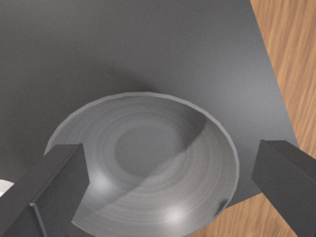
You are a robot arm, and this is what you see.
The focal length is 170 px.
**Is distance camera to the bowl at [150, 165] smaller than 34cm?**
yes

